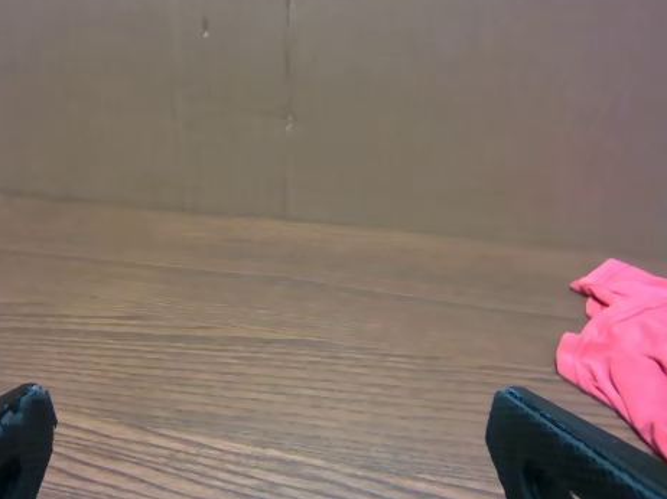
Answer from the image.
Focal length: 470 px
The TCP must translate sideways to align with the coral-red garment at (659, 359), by 30.5 cm right.
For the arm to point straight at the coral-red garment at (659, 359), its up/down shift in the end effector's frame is 16.7 cm down.
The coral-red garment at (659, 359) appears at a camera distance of 36.5 cm.
